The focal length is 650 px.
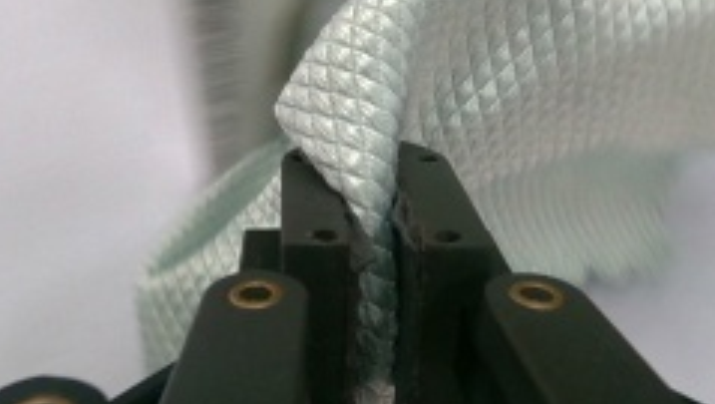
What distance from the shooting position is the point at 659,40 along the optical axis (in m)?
0.128

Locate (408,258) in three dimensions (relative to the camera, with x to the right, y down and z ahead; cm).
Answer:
(0.7, 0.8, 8.9)

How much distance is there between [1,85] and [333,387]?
148 millimetres

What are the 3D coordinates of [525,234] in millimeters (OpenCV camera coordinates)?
(41, 8, 161)

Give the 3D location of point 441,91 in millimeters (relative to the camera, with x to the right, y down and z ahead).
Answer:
(16, -21, 125)

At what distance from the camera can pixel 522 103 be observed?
129 mm

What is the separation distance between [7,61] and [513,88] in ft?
0.480

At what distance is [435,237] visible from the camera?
0.085m

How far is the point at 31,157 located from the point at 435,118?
0.110 m

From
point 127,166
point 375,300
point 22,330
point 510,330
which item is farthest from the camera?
point 127,166

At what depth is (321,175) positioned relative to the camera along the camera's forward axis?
105mm

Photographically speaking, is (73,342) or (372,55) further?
(73,342)

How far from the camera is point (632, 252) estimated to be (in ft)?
0.567

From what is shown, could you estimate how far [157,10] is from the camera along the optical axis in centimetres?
20.2

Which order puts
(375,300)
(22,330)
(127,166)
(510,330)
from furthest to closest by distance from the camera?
(127,166)
(22,330)
(375,300)
(510,330)

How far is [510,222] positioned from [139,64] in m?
0.115

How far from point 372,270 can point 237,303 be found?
0.091 ft

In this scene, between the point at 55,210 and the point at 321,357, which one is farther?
the point at 55,210

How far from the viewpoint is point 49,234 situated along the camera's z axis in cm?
15.7

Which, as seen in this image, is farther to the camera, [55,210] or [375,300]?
[55,210]

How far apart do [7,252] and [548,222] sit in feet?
0.437

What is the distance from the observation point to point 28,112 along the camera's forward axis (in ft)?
0.577

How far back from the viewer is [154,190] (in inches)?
6.59
